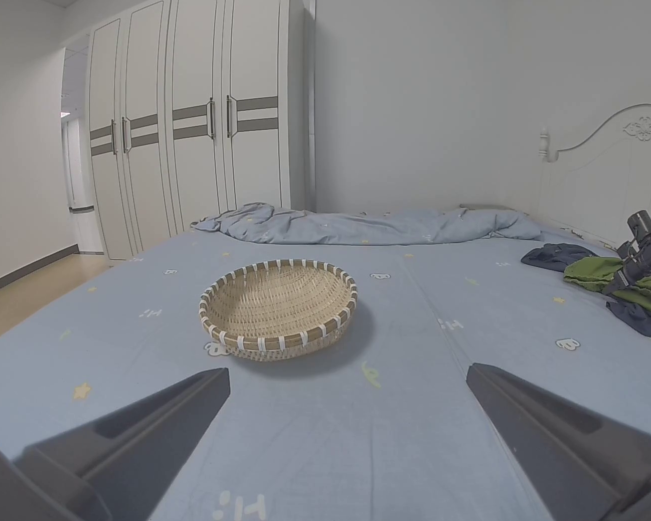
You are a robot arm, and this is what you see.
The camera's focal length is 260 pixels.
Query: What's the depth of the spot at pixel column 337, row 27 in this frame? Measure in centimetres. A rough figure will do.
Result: 147
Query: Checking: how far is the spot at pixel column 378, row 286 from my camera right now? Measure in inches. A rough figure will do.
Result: 24
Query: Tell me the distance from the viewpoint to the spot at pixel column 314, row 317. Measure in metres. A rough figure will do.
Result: 0.50
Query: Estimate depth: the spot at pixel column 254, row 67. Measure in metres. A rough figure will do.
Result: 1.21
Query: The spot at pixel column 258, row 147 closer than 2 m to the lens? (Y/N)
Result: Y
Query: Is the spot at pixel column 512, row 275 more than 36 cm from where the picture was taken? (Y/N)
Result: Y
